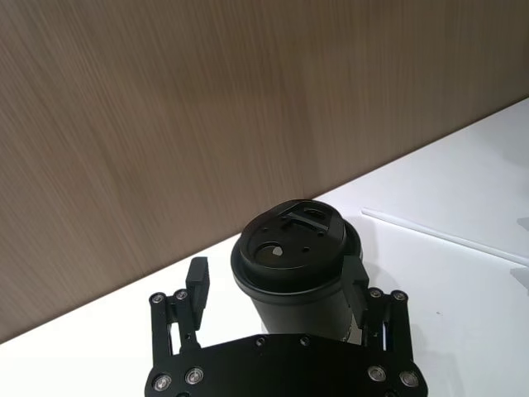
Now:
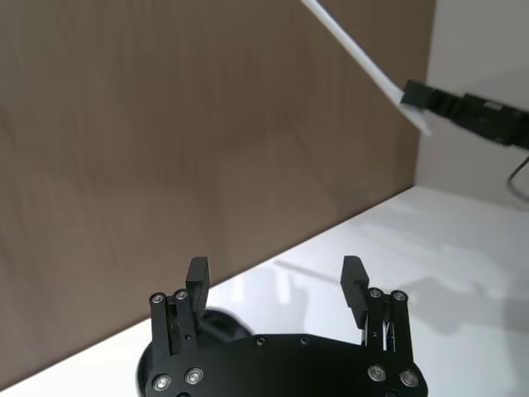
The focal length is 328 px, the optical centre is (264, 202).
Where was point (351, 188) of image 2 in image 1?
[457, 95]
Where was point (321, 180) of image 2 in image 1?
[419, 85]
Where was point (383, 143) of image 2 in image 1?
[502, 33]
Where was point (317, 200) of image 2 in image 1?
[415, 109]
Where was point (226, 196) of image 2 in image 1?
[310, 104]
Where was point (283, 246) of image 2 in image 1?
[375, 163]
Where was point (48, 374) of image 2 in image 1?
[156, 276]
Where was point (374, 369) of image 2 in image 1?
on the gripper
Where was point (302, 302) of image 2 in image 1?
[400, 216]
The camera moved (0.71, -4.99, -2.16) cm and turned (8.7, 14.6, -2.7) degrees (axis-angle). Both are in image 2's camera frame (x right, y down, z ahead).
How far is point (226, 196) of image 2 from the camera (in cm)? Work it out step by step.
In image 1: (310, 104)
Lens distortion: small
With the camera's turn undone = (310, 104) rotated by (-8.7, -14.6, 2.7) degrees = (229, 157)
Shift in y = 157 - 196 = -39 px
Pixels from centre = 157 - 202 = -45 px
Depth = (focal length * move down - pixels from centre * move ahead) / shift = (328 * (-4.99) - (-45) * (-2.16)) / (-39) = (-1636.72 - 97.2) / (-39) = -1733.92 / (-39) = 44.5 cm
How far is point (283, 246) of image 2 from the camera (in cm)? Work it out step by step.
In image 1: (375, 163)
Lens distortion: small
With the camera's turn undone = (375, 163) rotated by (-8.7, -14.6, 2.7) degrees = (287, 217)
Shift in y = 217 - 246 = -29 px
Pixels from centre = 217 - 202 = 15 px
Depth = (focal length * move down - pixels from centre * move ahead) / shift = (328 * (-4.99) - 15 * (-2.16)) / (-29) = (-1636.72 - (-32.4)) / (-29) = -1604.32 / (-29) = 55.3 cm
